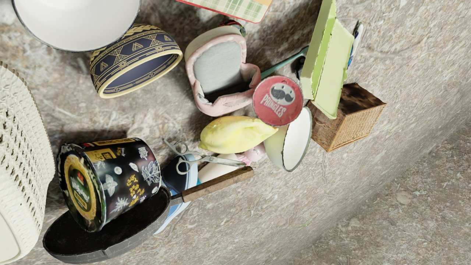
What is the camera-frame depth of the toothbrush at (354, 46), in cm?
77.7
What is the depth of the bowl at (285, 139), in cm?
78.1
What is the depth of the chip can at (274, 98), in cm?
58.9
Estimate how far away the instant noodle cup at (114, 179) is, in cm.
52.4
